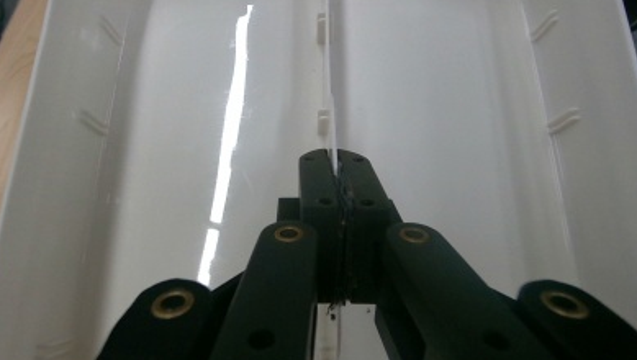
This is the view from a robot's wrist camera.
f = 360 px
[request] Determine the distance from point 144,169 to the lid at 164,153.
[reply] 0.6 inches.
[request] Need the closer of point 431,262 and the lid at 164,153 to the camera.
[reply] Point 431,262.
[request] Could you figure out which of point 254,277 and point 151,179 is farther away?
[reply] Point 151,179.
